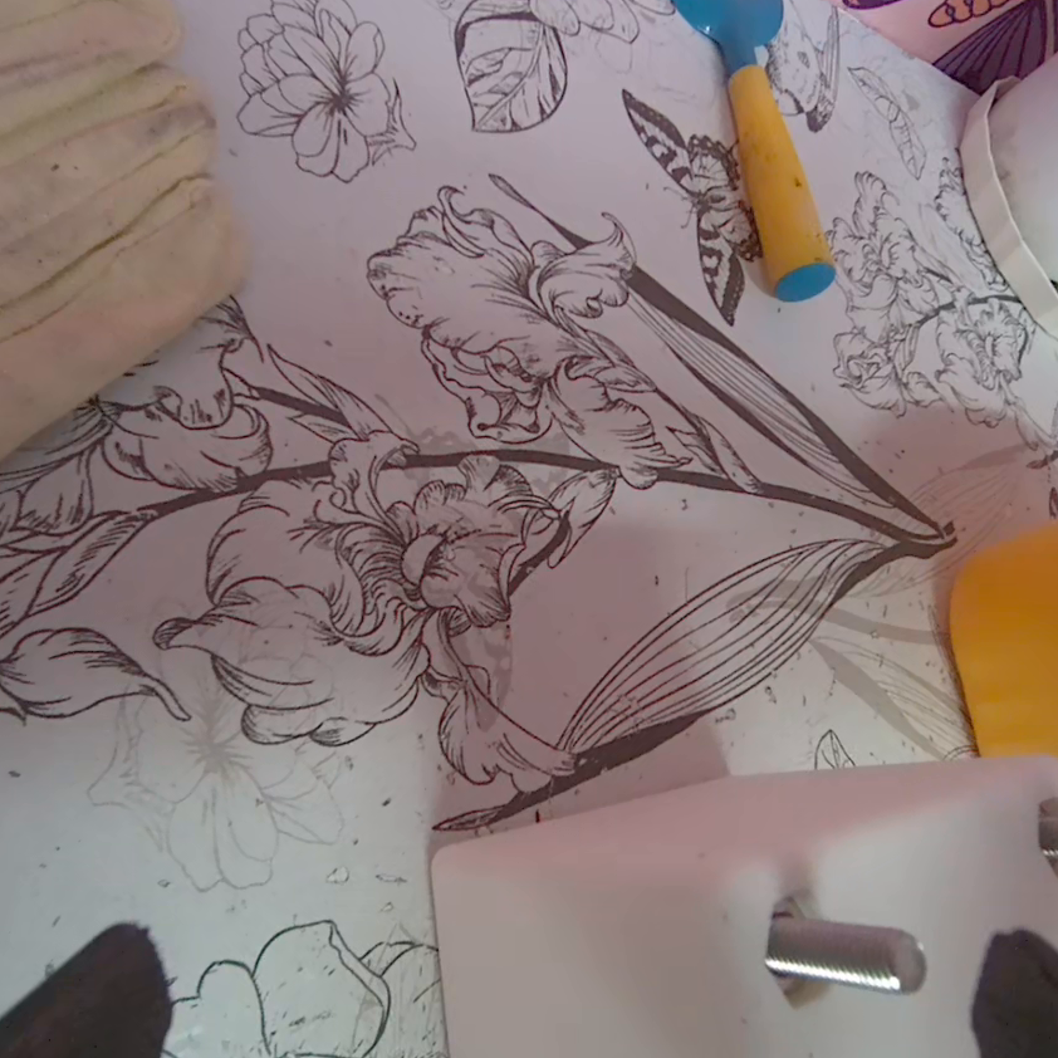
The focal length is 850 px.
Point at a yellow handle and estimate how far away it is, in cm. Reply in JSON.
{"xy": [772, 165], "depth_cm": 35.4}
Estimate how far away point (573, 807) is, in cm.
24.0
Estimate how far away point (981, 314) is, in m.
0.457
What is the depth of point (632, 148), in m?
0.334
